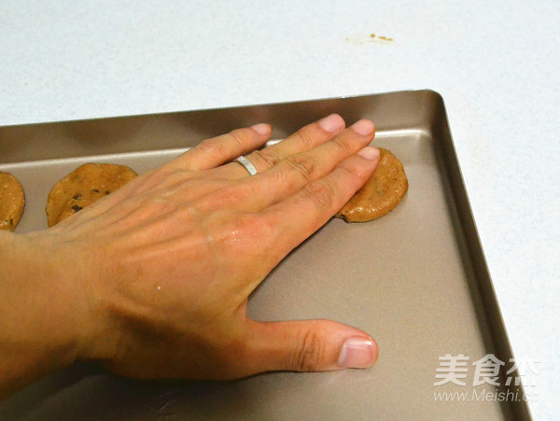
Operator: Please tell me the depth of the brown sugar cookie at pixel 85,189 as seen from the camera. [centimetres] Digits only.
Robot: 36.3
Operator: Give an estimate of the distance between the brown sugar cookie at pixel 85,189 and the spot at 500,261. [centimetres] Digits only.
Robot: 21.8
Operator: Camera-to-spot at 21,103 range? [centimetres] Digits only.
Robot: 39.5
Operator: How far from the camera would you say the spot at 543,127 is? [centimetres] Digits only.
Robot: 36.5
Operator: Is it the spot at 500,261 or the spot at 167,14 that's farther from the camera?
Robot: spot at 167,14
